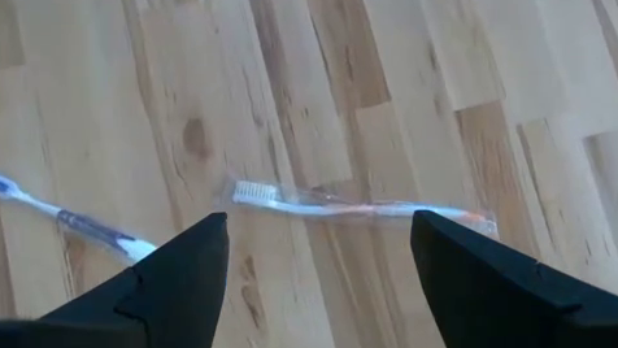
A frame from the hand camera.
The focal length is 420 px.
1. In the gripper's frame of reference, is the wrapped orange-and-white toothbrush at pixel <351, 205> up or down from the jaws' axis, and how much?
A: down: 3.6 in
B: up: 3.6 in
A
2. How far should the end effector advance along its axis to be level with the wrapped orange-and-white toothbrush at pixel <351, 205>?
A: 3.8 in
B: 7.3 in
B
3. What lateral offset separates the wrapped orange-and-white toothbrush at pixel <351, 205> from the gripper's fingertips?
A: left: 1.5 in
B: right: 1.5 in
B
